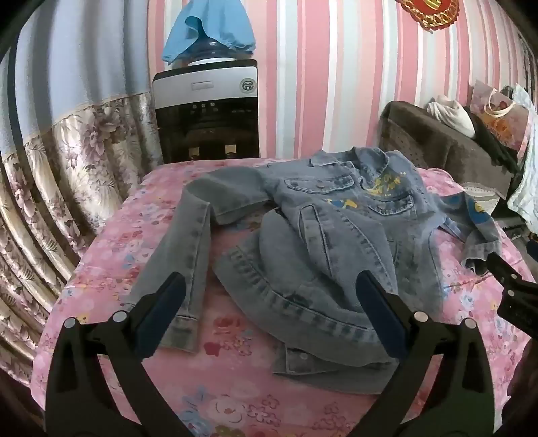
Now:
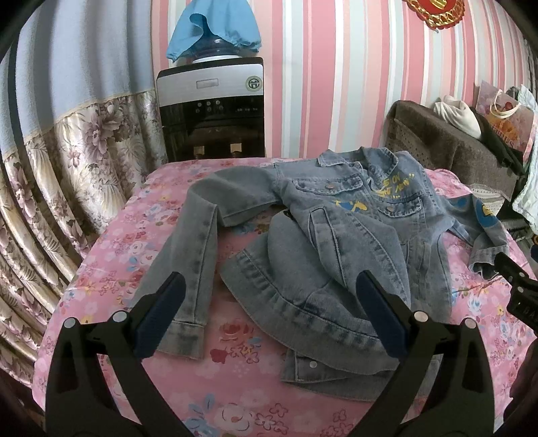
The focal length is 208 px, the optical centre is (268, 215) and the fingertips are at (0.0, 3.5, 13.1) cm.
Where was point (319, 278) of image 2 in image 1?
[308, 271]
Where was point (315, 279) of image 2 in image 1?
[304, 273]
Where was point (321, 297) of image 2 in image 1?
[309, 289]
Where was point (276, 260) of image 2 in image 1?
[266, 255]
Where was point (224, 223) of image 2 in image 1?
[217, 221]
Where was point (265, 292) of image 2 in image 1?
[256, 286]
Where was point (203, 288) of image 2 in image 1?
[197, 283]
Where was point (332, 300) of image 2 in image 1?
[320, 292]
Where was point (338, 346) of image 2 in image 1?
[327, 337]
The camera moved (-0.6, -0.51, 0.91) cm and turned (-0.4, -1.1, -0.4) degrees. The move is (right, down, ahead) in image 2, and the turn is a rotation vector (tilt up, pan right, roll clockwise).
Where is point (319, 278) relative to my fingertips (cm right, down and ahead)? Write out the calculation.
Same point in image 1: (308, 271)
Lens distortion: small
With the camera's turn undone = (308, 271) rotated by (0.4, 1.1, 0.4) degrees = (312, 270)
Disparity in y = 270 - 278 = -8 px, too small to triangulate
Depth by eye ~ 19.6 cm
Right of the camera ~ 5.1 cm
Down from the camera ~ 6.2 cm
From the fingertips = (right, down, depth) - fingertips = (5.1, 6.2, 19.6) - (0.0, 3.5, 13.1) = (5.1, 2.7, 6.5) cm
Would the fingertips close on that exact spot? no
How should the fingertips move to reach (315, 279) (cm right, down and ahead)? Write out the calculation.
Same point in image 1: (304, 273)
Lens distortion: small
With the camera's turn undone = (304, 273) rotated by (0.4, 1.1, 0.4) degrees = (308, 272)
Disparity in x = 308 - 315 = -7 px, too small to triangulate
Depth by eye ~ 19.5 cm
Right of the camera ~ 4.7 cm
Down from the camera ~ 6.3 cm
From the fingertips = (right, down, depth) - fingertips = (4.7, 6.3, 19.5) - (0.0, 3.5, 13.1) = (4.7, 2.8, 6.4) cm
Would the fingertips close on that exact spot? no
